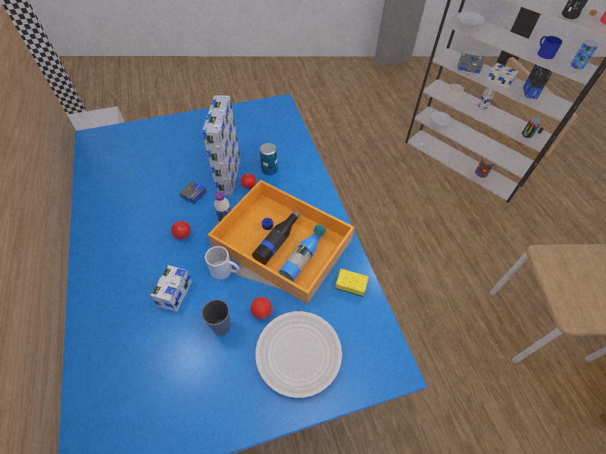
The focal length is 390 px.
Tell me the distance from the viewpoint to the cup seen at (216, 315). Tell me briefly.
The camera is 3.9 ft from the cup seen at (216, 315).
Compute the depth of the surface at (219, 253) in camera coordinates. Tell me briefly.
Close to 4.3 ft.
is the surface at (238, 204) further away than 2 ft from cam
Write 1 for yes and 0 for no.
1
